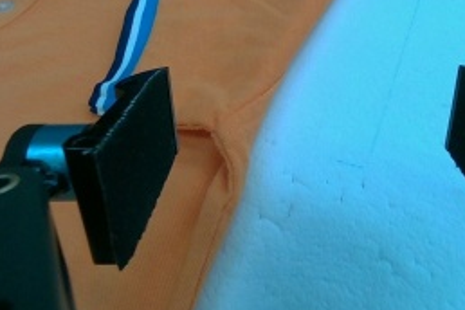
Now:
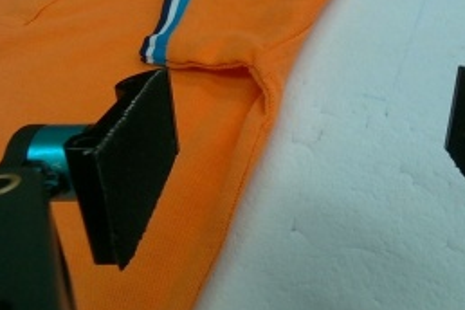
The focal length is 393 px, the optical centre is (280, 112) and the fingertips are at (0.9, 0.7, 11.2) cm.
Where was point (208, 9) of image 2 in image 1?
[168, 52]
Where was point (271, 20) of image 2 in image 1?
[237, 70]
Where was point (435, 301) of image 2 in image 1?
out of view
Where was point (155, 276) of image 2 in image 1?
out of view
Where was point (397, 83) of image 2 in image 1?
[375, 148]
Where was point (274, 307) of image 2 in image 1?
out of view
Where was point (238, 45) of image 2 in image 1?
[200, 102]
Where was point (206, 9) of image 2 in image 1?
[166, 52]
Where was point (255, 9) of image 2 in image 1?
[220, 55]
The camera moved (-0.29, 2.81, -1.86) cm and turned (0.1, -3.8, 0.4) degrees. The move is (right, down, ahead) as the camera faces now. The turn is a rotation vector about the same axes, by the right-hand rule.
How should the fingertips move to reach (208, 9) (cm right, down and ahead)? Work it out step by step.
Match in image 1: (168, 52)
Lens distortion: small
Without the rotation = (168, 52) rotated by (-0.1, 3.8, -0.4) degrees = (195, 54)
Disparity in y = 54 - 9 = 45 px
Pixels from centre = 54 - 112 = -58 px
Depth = (focal length · move down - pixels from centre · move ahead) / disparity = (393 · 2.81 - (-58) · (-1.86)) / 45 = (1104.33 - 107.88) / 45 = 996.45 / 45 = 22.1 cm
Right of the camera = (x - centre x) · depth / focal length = (208 - 280) · 22.1 / 393 = -4.0 cm
Down from the camera = (y - centre y) · depth / focal length = (9 - 112) · 22.1 / 393 = -5.8 cm
Offset = (right, down, depth) - fingertips = (-4.0, -5.8, 22.1) - (0.9, 0.7, 11.2) = (-4.9, -6.5, 10.9) cm
Is that point where the fingertips would close? no
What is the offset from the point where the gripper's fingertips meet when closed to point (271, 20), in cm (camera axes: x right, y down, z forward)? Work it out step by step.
Match in image 1: (237, 70)
Lens distortion: small
Without the rotation = (237, 70) rotated by (-0.1, 3.8, -0.4) degrees = (263, 71)
Disparity in y = 71 - 20 = 51 px
Pixels from centre = 71 - 112 = -41 px
Depth = (focal length · move down - pixels from centre · move ahead) / disparity = (393 · 2.81 - (-41) · (-1.86)) / 51 = (1104.33 - 76.26) / 51 = 1028.07 / 51 = 20.2 cm
Right of the camera = (x - centre x) · depth / focal length = (271 - 280) · 20.2 / 393 = -0.5 cm
Down from the camera = (y - centre y) · depth / focal length = (20 - 112) · 20.2 / 393 = -4.7 cm
Offset = (right, down, depth) - fingertips = (-0.5, -4.7, 20.2) - (0.9, 0.7, 11.2) = (-1.4, -5.4, 9.0) cm
Is that point where the fingertips would close? no
